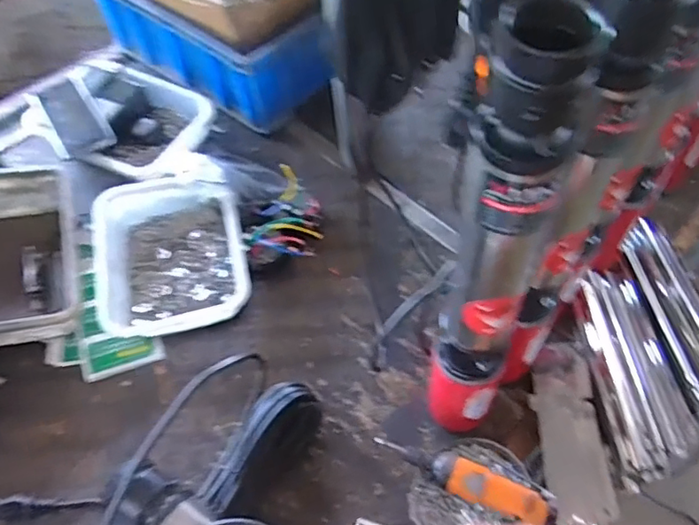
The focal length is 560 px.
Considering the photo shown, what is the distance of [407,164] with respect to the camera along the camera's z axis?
87.8 centimetres

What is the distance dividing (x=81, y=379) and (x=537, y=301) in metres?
0.596

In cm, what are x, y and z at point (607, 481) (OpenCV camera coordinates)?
(31.7, 26.8, 62.8)

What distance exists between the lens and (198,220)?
890mm

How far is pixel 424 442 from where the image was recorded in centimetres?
68.6

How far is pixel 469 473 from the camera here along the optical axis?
23.37 inches

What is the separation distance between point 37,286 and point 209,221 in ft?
0.818

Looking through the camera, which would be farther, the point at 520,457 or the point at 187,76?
the point at 187,76

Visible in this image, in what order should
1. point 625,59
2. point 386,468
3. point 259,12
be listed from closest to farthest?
point 625,59
point 386,468
point 259,12

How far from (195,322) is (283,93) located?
1.406 ft

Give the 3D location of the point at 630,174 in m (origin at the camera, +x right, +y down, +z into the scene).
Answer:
(0.280, -0.087, 0.532)

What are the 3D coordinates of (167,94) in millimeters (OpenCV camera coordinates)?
(-293, -274, 1006)

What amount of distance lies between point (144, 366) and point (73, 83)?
50.9 cm

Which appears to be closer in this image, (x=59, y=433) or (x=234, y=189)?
(x=59, y=433)

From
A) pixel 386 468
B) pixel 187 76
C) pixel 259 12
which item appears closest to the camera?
pixel 386 468

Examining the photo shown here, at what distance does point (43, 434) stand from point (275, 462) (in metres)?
0.301

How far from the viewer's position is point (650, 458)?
630 millimetres

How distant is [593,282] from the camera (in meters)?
0.777

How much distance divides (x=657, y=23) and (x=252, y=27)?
0.714m

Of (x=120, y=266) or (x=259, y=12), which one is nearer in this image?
(x=120, y=266)

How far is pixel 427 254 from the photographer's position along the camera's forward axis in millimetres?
853

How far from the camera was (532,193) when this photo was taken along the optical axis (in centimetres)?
32.9

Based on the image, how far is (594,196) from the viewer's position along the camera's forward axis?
0.468 m
